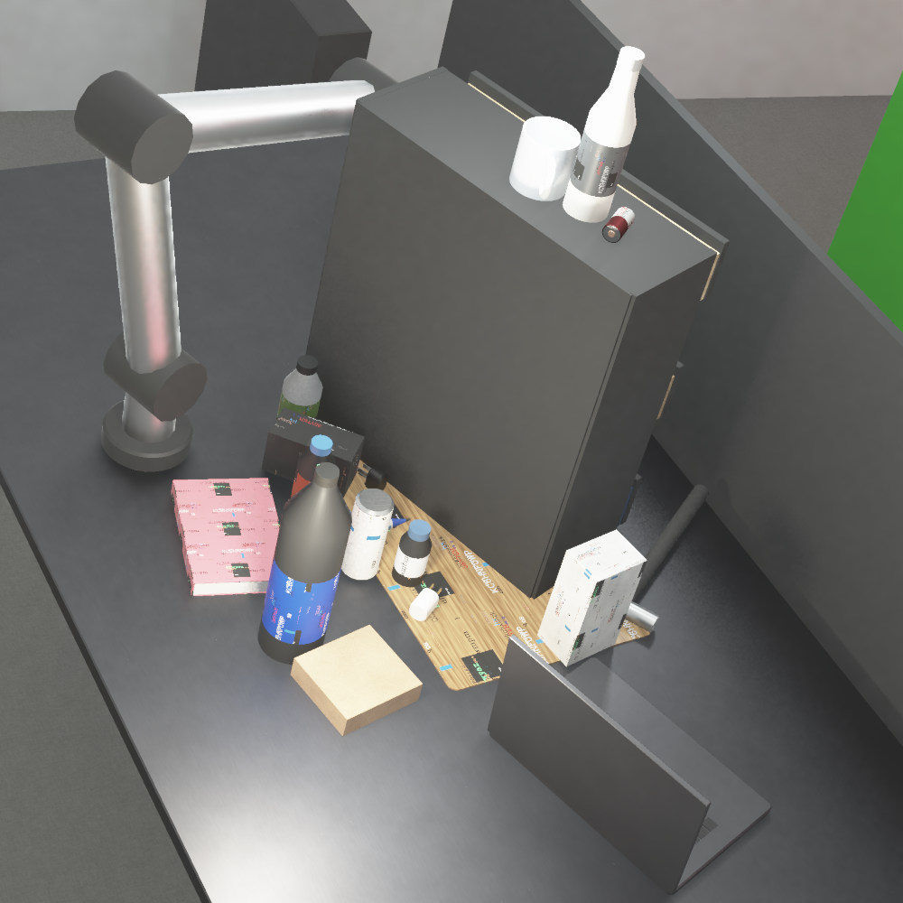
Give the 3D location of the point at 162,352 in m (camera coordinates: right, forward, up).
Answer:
(-0.394, 2.604, 0.135)

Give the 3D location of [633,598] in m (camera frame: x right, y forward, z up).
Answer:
(0.258, 2.709, -0.208)

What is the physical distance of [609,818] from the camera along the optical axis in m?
2.38

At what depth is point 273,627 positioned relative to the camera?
2485mm

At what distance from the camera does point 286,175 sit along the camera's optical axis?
334.8cm

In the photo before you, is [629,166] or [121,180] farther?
[629,166]

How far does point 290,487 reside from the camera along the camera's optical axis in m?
2.77

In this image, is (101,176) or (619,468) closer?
(619,468)

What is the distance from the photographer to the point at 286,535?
238.4cm

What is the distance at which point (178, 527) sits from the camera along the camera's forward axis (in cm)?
265.7

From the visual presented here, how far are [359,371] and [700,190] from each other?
59.6 cm

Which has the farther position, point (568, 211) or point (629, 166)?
point (629, 166)

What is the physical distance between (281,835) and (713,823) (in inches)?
21.97

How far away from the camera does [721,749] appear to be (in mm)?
2562

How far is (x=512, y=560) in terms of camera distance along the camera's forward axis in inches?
105.84

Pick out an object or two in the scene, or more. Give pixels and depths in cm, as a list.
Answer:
- mug [544, 158]: 241.3 cm
- box [591, 597]: 252.0 cm

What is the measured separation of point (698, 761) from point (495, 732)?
27.5 centimetres

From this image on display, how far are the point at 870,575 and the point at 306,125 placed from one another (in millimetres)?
1010
